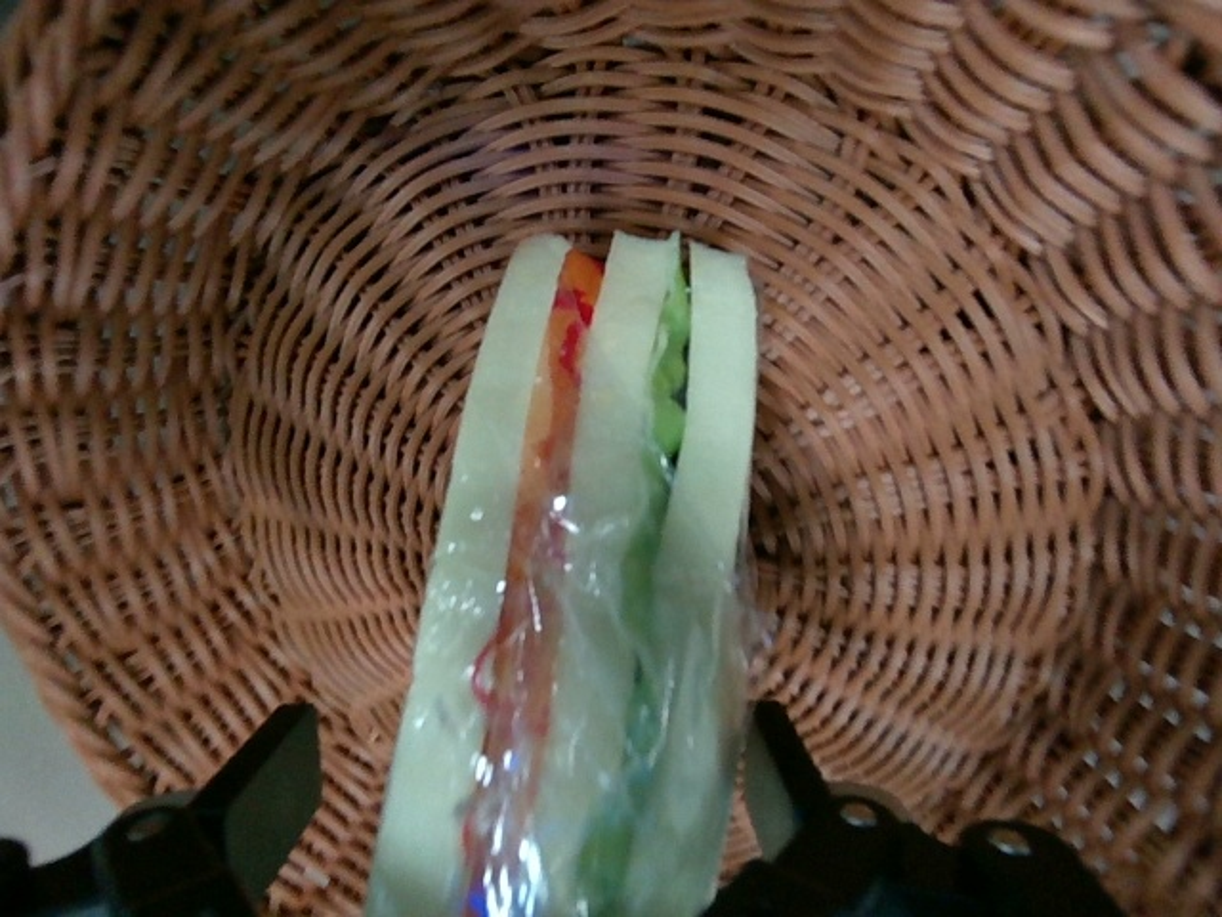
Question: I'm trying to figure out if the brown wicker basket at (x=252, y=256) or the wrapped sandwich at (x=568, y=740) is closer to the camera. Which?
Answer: the wrapped sandwich

